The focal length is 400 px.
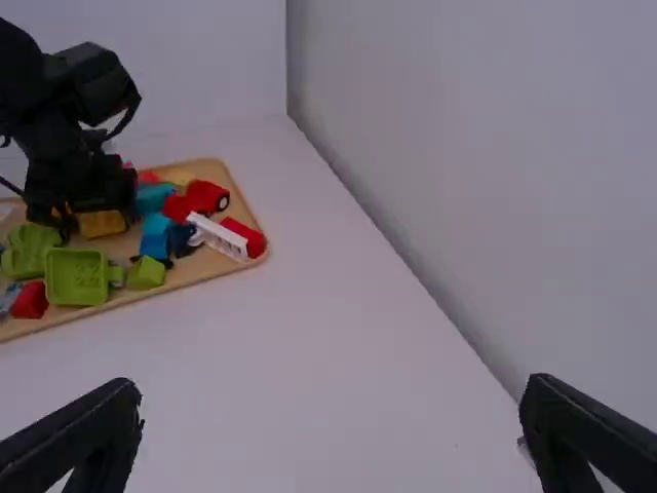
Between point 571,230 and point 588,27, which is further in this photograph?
point 571,230

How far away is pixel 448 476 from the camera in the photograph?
378 mm

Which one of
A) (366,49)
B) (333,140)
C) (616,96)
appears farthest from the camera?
(333,140)

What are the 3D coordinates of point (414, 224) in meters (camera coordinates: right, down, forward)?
(0.120, -0.038, 0.576)

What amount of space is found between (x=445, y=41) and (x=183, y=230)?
392mm

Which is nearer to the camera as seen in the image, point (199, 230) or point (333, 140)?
point (199, 230)

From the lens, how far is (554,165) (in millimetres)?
355

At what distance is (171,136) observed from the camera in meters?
0.770

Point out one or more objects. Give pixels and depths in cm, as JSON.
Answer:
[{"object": "red block", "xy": [245, 233], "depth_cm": 53.7}, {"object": "green box", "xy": [76, 275], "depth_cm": 47.1}, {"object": "small green block", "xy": [147, 272], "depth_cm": 48.7}]

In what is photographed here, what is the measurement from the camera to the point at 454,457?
391mm

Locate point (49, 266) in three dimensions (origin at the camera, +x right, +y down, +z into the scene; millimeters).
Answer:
(-325, 18, 463)

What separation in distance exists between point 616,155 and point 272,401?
0.377m

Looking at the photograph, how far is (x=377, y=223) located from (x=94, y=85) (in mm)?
432

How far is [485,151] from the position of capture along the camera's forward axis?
0.424m

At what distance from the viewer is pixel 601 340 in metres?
0.353

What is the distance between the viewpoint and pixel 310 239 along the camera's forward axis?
0.594 m

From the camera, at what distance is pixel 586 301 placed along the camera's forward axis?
1.174 ft

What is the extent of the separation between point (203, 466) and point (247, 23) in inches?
27.54
